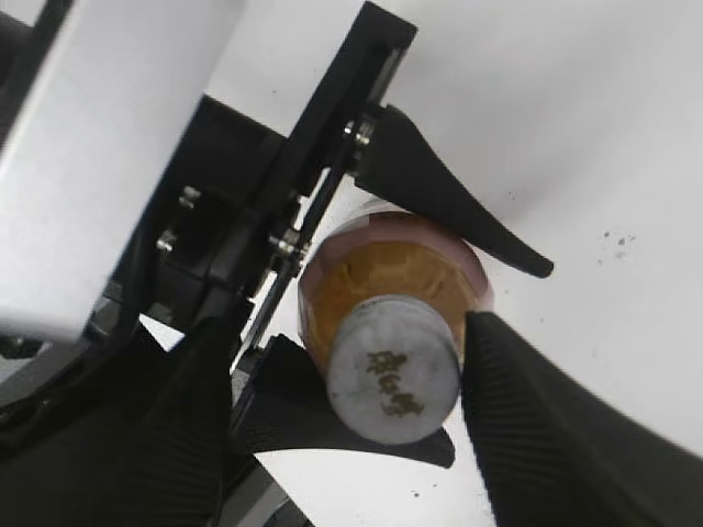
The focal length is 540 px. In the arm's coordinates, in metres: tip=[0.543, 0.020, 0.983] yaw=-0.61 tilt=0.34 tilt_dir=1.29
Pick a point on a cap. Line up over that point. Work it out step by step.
Cap: at (392, 370)
Going straight down, the gripper lands at: (348, 356)
Offset right in the image: about 0.009 m
Offset up in the image: about 0.000 m
Image right, in the arm's axes = (cos(yaw), sin(yaw)) = (cos(-0.61), sin(-0.61)) = (0.820, -0.573)
Image up, in the arm's axes = (-sin(yaw), cos(yaw)) = (0.573, 0.820)
Move = offset right * image right + offset up * image up = 0.009 * (0.820, -0.573) + 0.000 * (0.573, 0.820) = (0.007, -0.005) m
Target = tip + move = (0.543, 0.020) + (0.007, -0.005) = (0.550, 0.015) m
Length of the move = sqrt(0.007^2 + (-0.005)^2) = 0.009 m
Lined up before the move (within 0.02 m)? 0.009 < 0.02, so yes
